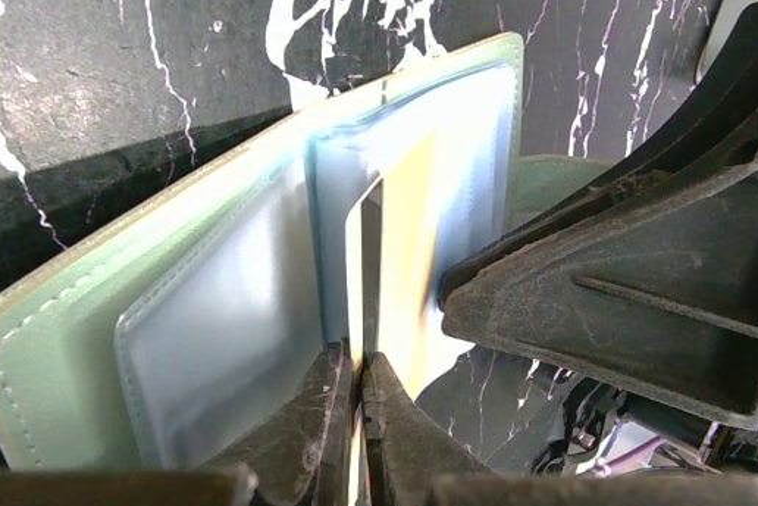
What lateral correction lines the TCP up with the tan credit card at (407, 252)? 0.5 inches to the right
How far must the jaws travel forward to reach the level of the tan credit card at (407, 252)? 1.0 inches
